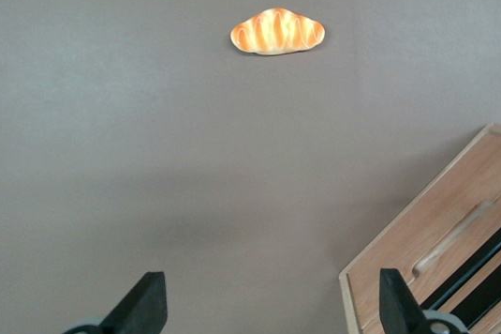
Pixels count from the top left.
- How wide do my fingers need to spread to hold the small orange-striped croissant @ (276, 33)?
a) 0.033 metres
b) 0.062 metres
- b)
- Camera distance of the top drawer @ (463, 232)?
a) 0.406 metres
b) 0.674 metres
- a)
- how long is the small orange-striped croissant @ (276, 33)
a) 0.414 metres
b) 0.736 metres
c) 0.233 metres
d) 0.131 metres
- d)
